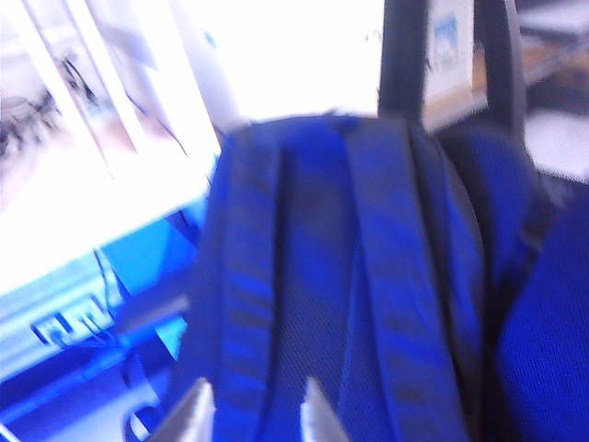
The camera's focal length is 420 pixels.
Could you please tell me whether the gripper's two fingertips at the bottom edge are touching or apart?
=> The two fingertips are apart, with a gap between them.
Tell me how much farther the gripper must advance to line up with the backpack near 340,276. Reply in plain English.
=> Still 25.9 centimeters.
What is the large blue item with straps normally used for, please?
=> Carrying belongings on one's back
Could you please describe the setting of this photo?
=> It is a brightly lit, cluttered indoor space.
